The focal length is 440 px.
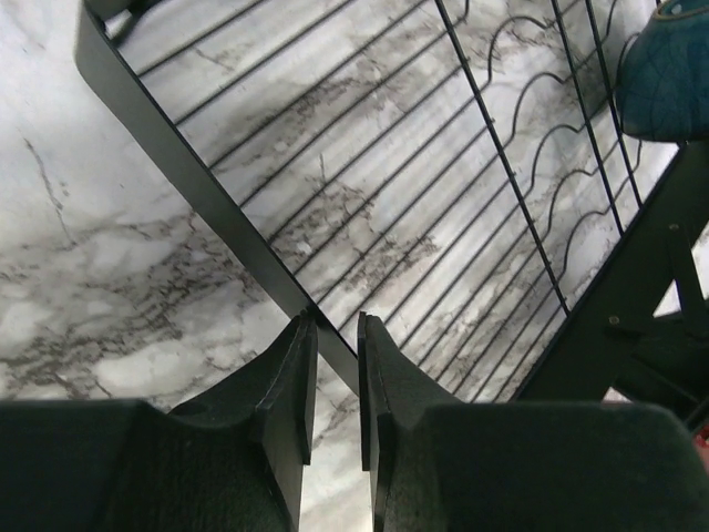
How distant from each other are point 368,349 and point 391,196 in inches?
5.52

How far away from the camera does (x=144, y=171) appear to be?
16.5cm

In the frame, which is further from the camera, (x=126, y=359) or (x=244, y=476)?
(x=126, y=359)

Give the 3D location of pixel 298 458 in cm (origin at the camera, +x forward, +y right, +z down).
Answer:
(11.8, -1.6, 5.1)

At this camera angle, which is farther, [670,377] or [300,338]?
[670,377]

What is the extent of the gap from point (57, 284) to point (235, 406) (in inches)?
4.71

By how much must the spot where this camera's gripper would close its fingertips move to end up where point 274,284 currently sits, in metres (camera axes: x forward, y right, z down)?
(0.032, -0.028, -0.013)

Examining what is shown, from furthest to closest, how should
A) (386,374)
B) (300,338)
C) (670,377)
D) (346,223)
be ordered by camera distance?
(670,377) > (346,223) > (300,338) > (386,374)

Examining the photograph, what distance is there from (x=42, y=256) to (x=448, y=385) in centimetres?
23.0

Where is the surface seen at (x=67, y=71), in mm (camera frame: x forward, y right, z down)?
(147, -100, -68)

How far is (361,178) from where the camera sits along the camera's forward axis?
222mm

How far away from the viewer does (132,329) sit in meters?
0.170

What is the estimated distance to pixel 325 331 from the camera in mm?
174

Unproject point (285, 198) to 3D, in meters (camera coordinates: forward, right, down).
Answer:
(0.200, -0.034, -0.033)

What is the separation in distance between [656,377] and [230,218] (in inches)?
10.52

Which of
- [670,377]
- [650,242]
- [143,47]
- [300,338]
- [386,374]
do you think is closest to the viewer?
[386,374]

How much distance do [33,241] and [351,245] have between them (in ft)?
0.436

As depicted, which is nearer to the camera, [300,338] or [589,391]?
[300,338]

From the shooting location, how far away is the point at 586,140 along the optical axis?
0.340 m

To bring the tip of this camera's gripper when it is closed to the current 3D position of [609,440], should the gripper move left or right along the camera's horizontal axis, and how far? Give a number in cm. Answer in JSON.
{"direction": "right", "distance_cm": 2.5}

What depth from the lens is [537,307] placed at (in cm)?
33.1

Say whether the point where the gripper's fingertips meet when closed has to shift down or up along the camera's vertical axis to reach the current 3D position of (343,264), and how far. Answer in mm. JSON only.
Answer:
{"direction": "up", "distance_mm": 22}

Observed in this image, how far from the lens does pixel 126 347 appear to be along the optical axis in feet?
0.557

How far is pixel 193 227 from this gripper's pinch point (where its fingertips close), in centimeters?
7.7

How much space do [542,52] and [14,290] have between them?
0.323 meters

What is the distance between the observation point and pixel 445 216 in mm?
261

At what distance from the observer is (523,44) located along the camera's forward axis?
0.920ft
